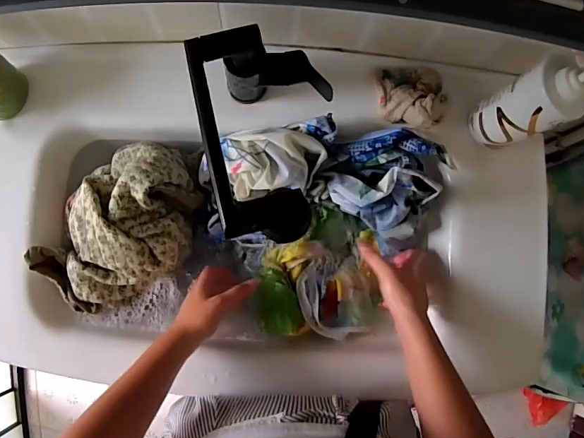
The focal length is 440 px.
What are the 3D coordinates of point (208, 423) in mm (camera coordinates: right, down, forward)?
(-91, 226, 434)

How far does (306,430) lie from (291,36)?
0.460 m

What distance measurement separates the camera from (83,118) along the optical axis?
54.2 cm

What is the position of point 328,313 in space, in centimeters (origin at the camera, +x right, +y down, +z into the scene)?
(4.9, 13.1, 58.5)

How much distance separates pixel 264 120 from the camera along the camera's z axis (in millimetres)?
556

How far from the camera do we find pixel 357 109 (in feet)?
1.831

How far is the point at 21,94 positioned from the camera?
1.730ft

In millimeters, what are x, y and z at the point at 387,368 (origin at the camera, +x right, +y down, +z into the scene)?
(127, 204, 553)

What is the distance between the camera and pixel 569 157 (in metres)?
0.806

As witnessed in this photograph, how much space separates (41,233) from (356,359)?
0.465 meters

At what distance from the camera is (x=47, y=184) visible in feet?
1.769

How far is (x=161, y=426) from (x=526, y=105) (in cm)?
60.4

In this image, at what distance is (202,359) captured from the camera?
21.47 inches

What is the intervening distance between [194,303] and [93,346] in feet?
0.620

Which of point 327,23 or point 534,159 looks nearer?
point 327,23

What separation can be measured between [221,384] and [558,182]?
0.829m

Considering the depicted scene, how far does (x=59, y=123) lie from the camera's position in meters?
0.539

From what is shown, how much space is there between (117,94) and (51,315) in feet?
1.066

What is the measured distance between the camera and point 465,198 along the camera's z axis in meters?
0.573
